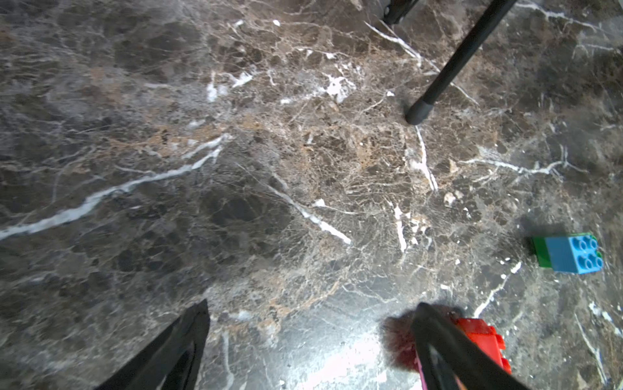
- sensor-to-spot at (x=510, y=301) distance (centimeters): 22.5
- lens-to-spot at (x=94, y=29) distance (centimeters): 17.3
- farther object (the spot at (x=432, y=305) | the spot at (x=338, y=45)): spot at (x=338, y=45)
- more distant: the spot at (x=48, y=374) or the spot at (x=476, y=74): spot at (x=476, y=74)
